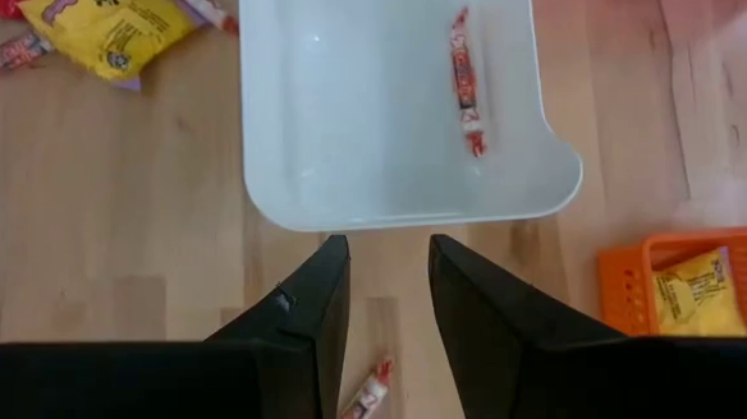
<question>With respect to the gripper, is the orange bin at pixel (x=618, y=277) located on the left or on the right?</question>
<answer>right</answer>
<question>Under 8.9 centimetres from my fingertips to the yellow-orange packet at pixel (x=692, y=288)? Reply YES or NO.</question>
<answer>NO</answer>
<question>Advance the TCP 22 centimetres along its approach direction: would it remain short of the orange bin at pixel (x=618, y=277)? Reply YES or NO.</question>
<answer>NO</answer>
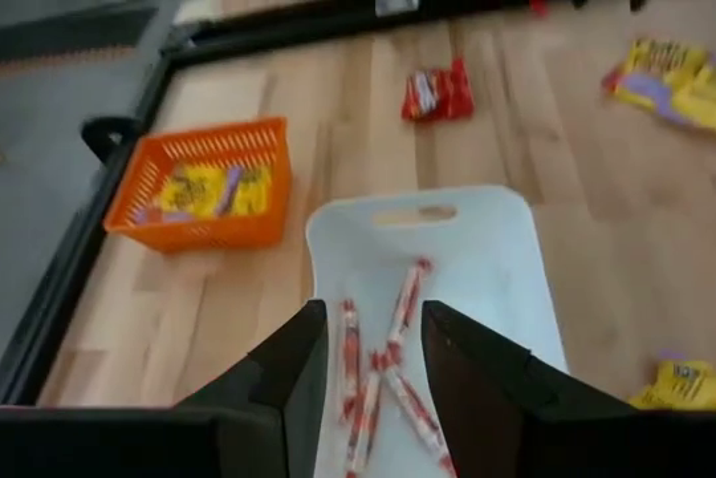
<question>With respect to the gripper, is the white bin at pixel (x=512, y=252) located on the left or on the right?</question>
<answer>right</answer>
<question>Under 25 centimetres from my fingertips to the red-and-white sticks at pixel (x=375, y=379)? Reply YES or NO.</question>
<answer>YES</answer>
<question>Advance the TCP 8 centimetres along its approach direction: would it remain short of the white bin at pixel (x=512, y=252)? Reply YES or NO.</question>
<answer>YES</answer>
